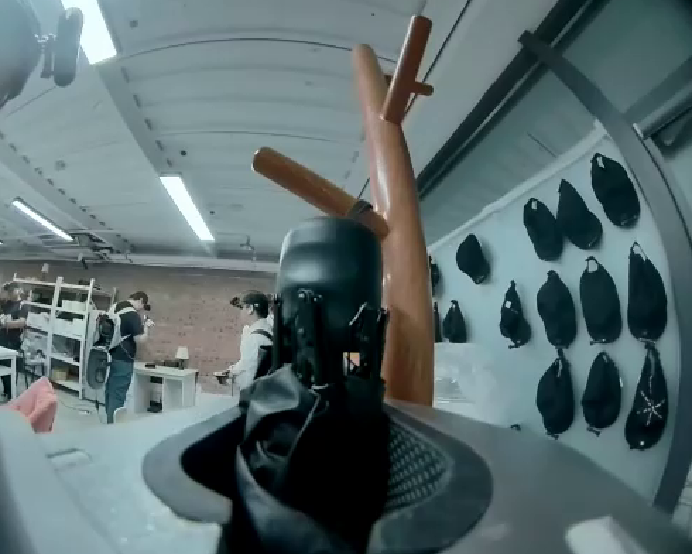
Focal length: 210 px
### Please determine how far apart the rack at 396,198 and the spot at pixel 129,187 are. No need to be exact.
About 3.0 m.

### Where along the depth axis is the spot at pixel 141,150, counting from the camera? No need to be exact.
1.1 m, roughly.

